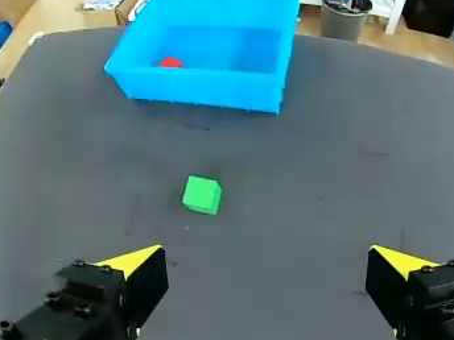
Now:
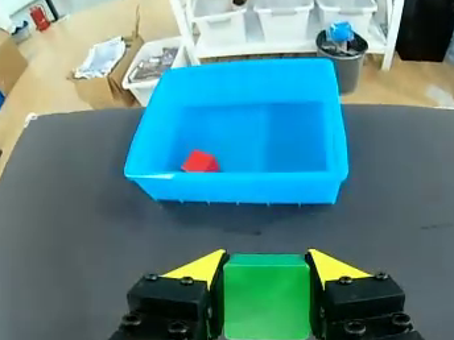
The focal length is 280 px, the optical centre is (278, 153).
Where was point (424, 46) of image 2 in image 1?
[432, 20]
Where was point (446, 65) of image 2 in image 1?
[452, 42]
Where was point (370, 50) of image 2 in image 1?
[374, 12]
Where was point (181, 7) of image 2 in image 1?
out of view
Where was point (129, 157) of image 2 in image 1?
[111, 57]
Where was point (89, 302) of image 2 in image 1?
[57, 185]
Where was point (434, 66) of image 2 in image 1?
[440, 40]
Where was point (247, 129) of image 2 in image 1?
[218, 46]
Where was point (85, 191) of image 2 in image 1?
[73, 93]
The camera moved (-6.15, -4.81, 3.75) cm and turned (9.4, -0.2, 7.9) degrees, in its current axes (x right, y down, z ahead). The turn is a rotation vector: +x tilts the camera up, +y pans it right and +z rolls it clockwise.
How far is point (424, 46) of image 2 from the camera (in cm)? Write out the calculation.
In image 1: (432, 20)
Lens distortion: too large to triangulate
Estimated depth ≈ 141.9 cm
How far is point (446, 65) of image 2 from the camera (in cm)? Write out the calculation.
In image 1: (452, 42)
Lens distortion: too large to triangulate
Estimated depth ≈ 148.0 cm
